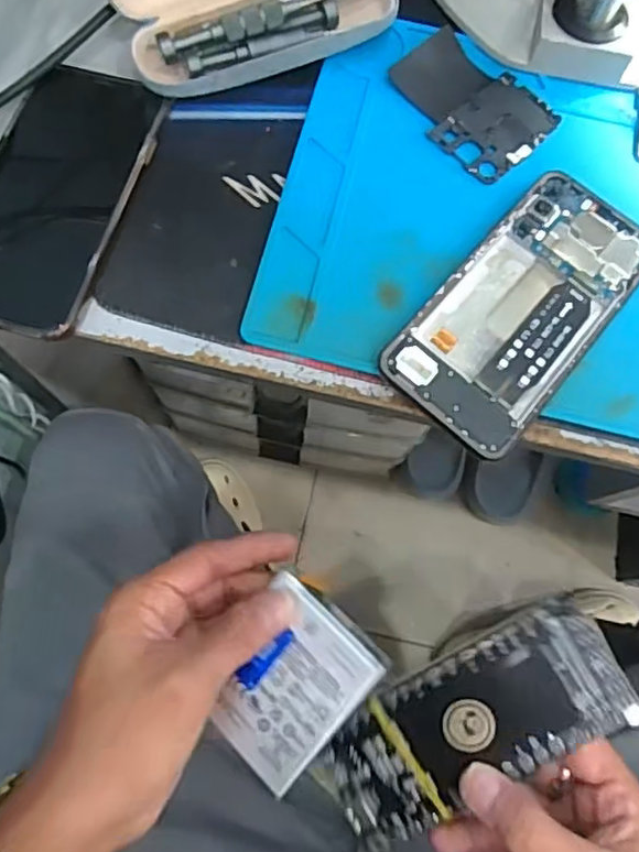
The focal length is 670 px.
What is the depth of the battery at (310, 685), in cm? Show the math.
Edges: (342, 613), (229, 745)
Physical size ~ 8.0 cm
Apparent size = sqrt((342 - 229)**2 + (745 - 613)**2) = 174 px
Distance = focal length * physical size / apparent size = 670 * 8.0 / 174 = 30.8 cm
